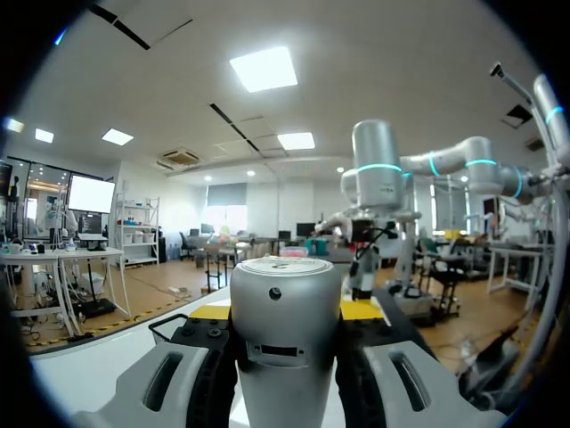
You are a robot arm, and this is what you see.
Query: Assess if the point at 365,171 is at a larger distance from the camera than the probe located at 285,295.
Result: yes
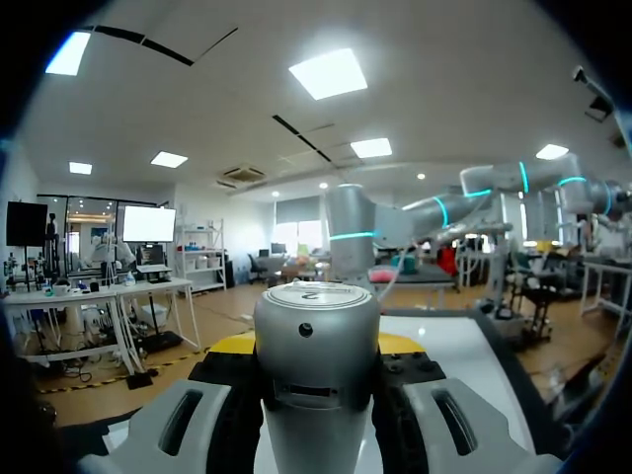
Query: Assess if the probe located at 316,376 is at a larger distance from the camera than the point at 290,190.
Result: no
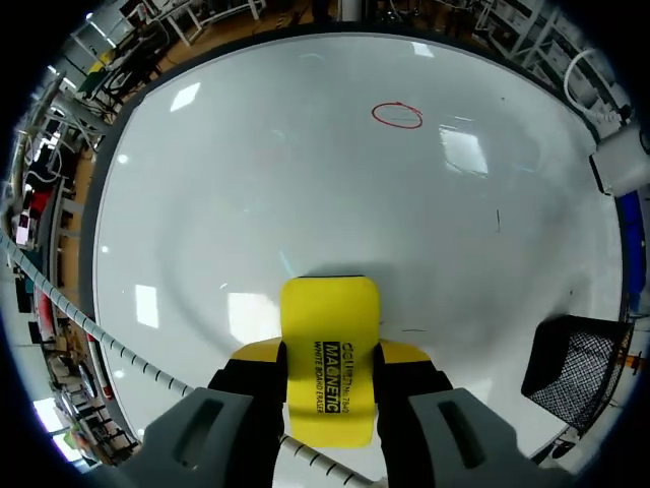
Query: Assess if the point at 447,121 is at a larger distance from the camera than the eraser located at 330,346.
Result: yes
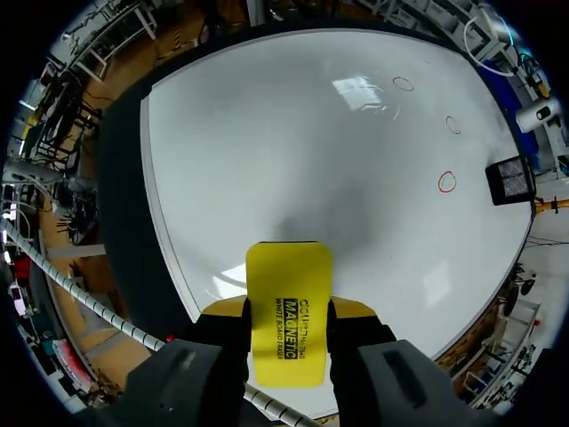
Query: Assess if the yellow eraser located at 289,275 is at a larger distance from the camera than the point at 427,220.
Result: no
